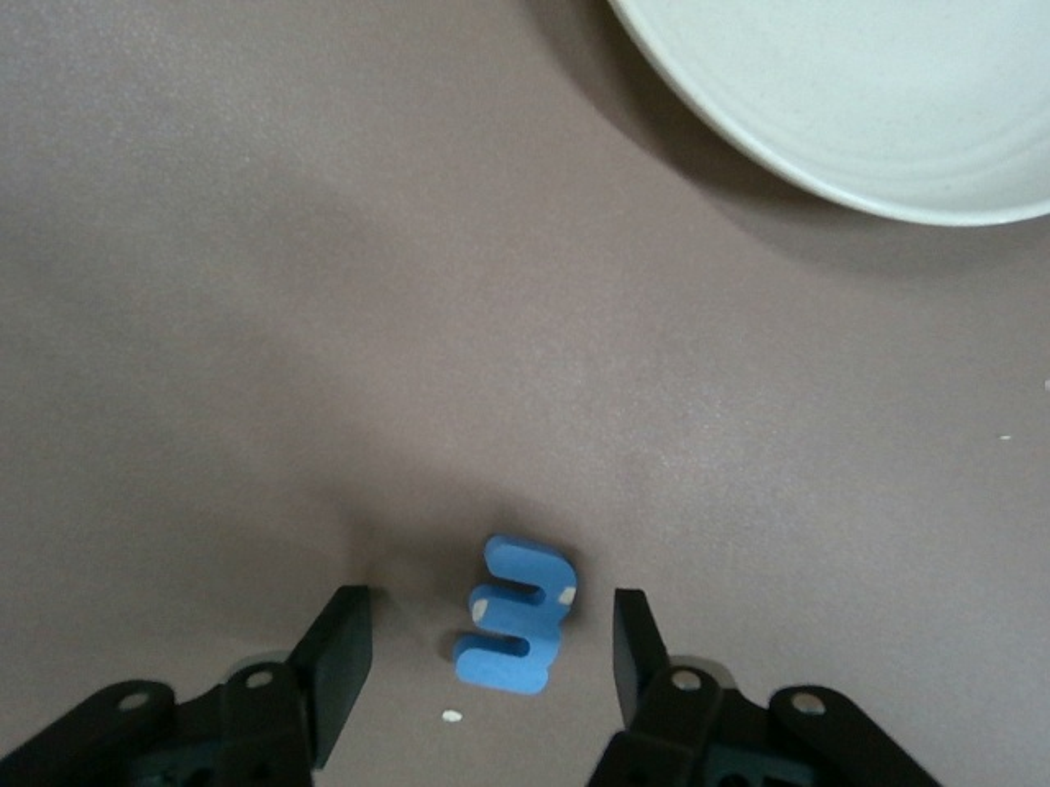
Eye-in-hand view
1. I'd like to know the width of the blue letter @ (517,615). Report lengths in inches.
0.9
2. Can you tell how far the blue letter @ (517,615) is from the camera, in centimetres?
15.5
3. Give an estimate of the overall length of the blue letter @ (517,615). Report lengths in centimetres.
3.7
